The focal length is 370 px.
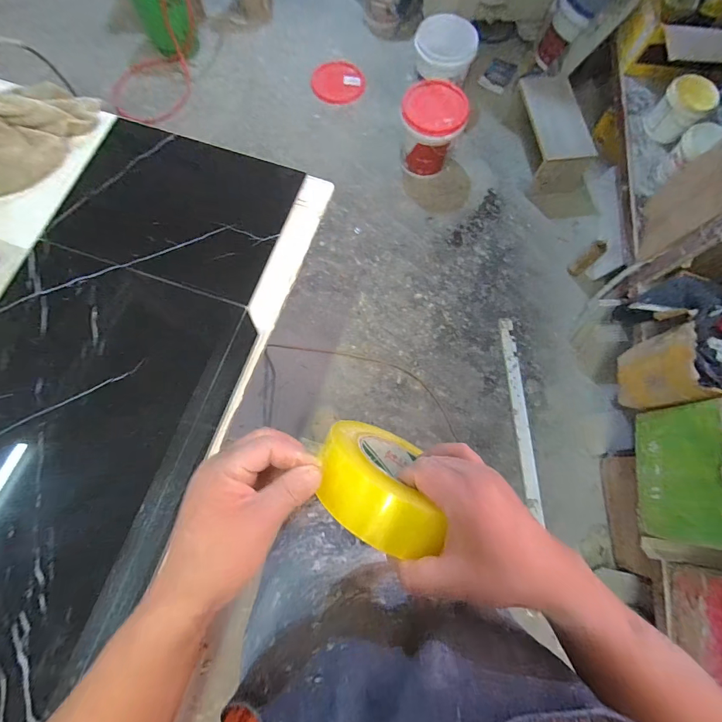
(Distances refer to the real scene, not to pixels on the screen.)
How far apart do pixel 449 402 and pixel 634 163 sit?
3.639ft

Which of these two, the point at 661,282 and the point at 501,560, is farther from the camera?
the point at 661,282

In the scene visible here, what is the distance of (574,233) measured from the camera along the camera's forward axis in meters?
1.63

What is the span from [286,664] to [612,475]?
1421 mm

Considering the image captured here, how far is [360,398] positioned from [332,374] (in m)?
0.15

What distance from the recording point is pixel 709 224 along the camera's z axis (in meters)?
1.00

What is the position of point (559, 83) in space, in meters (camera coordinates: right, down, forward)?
(0.864, -1.209, 1.614)

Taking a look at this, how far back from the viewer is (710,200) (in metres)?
1.05

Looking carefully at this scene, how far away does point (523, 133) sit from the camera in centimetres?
175.7

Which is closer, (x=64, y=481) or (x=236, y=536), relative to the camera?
(x=236, y=536)

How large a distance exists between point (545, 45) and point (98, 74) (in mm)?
2189

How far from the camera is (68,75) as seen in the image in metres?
1.73

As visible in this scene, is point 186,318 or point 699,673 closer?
point 699,673

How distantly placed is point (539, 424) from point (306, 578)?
1.34 metres

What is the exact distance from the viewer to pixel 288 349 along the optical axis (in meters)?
1.44

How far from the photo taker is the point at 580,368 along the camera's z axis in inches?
58.51

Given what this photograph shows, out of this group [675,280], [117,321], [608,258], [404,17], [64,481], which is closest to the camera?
[64,481]

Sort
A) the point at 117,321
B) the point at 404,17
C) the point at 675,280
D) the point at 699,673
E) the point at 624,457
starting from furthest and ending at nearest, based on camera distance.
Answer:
the point at 404,17, the point at 624,457, the point at 675,280, the point at 117,321, the point at 699,673

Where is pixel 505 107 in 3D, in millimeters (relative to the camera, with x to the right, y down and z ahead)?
(687, -1208, 1762)

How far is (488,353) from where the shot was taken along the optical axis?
1.50 meters

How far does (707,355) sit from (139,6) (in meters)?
2.49

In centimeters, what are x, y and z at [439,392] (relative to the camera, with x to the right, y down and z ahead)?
(30.8, 12.3, 146.0)

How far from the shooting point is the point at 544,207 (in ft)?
5.45
